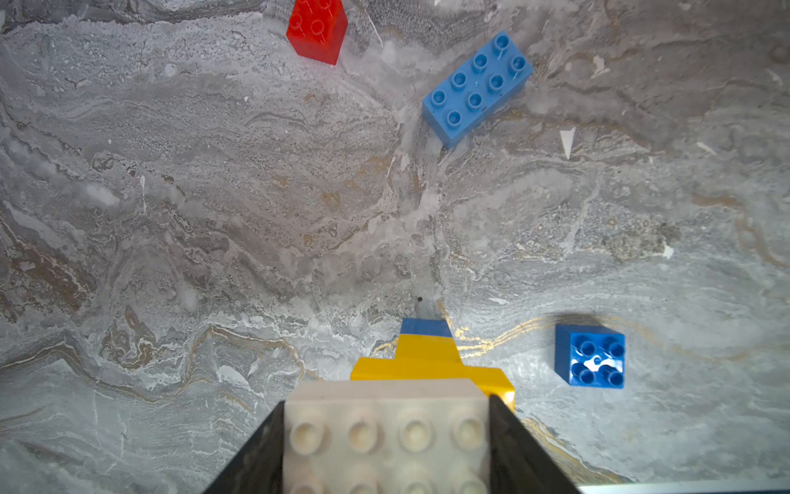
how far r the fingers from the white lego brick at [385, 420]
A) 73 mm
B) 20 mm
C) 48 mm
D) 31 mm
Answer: B
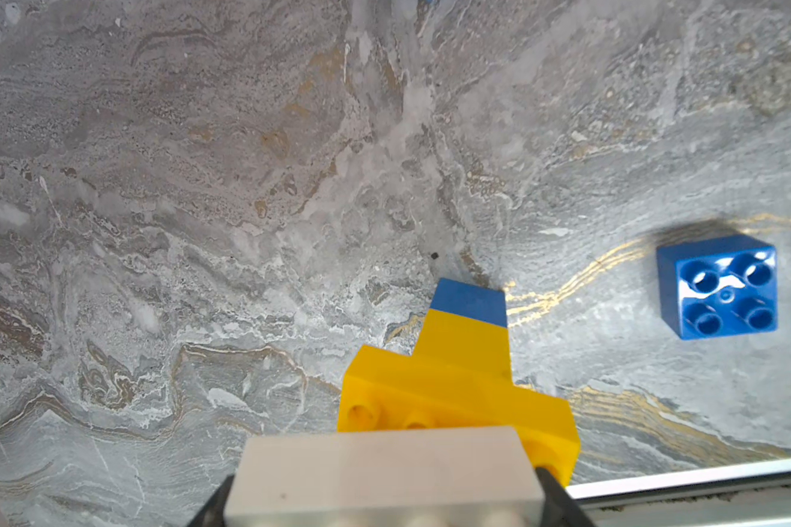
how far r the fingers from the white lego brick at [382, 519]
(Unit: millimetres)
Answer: 25 mm.
